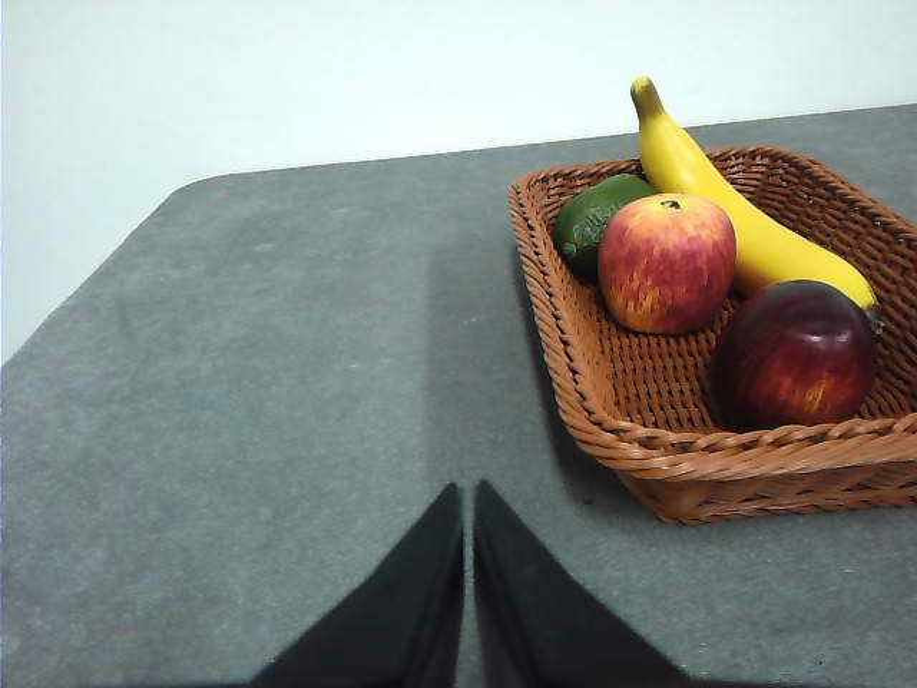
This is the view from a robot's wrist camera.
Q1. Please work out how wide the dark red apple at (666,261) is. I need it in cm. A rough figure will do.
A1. 7 cm.

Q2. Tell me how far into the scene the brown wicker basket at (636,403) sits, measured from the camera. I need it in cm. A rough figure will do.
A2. 31 cm.

